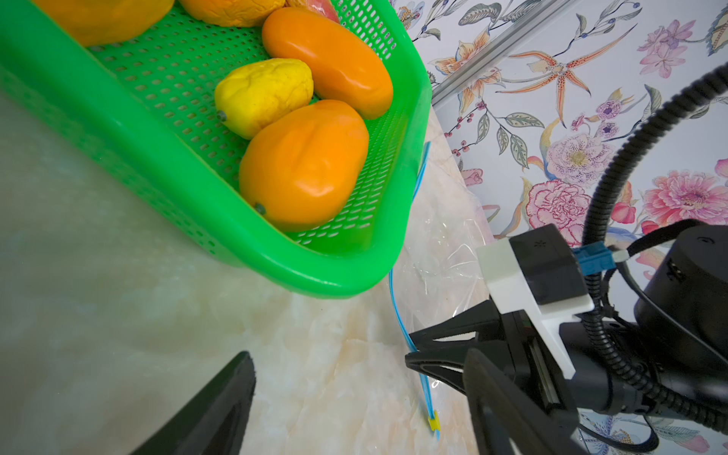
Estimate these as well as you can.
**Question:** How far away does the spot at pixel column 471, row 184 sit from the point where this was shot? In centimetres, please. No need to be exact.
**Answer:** 74 cm

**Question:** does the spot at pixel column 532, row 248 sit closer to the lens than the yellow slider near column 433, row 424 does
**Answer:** yes

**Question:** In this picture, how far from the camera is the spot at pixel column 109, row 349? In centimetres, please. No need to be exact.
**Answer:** 12 cm

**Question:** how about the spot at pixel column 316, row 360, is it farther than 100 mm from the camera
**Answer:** yes

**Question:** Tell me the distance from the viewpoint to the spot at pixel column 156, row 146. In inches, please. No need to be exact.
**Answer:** 3 in

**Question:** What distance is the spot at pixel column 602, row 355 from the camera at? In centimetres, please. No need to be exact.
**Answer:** 17 cm

